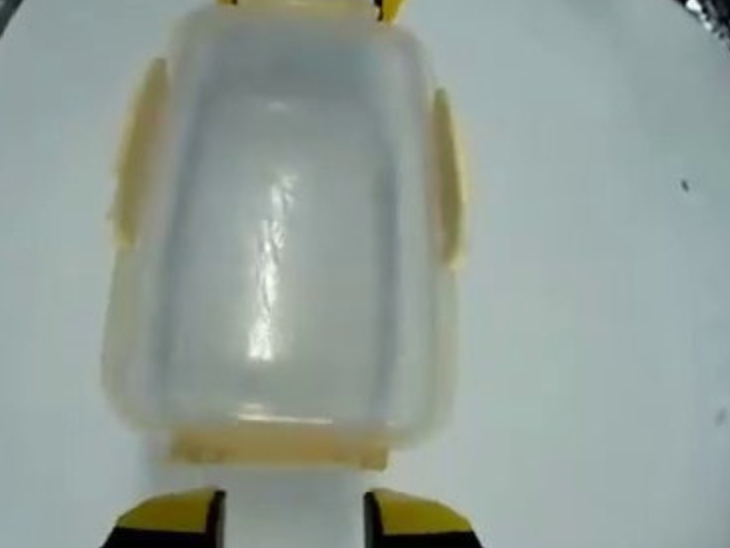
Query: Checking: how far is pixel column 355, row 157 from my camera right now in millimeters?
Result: 221 millimetres.
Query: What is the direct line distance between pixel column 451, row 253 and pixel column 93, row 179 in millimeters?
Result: 190 millimetres.
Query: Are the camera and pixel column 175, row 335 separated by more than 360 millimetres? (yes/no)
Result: No.
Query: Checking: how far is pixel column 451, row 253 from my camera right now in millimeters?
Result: 217 millimetres.
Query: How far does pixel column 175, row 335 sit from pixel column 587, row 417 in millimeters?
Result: 231 millimetres.
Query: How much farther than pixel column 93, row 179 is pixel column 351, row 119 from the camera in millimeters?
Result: 45 millimetres.
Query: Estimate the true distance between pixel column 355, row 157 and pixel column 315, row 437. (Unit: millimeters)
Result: 142 millimetres.
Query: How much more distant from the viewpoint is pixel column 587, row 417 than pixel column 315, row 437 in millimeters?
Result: 40 millimetres.
